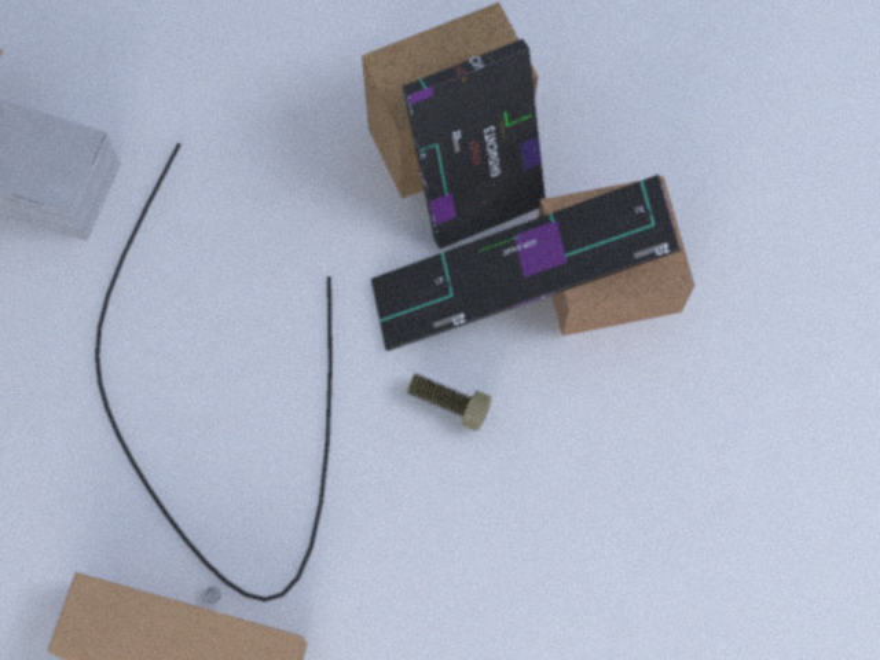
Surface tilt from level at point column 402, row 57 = 0 degrees
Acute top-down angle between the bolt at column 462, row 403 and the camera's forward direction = 68 degrees
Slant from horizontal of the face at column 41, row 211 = 90 degrees
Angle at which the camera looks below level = 71 degrees
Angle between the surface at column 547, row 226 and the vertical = 66 degrees
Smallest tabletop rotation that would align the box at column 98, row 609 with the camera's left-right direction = 15 degrees
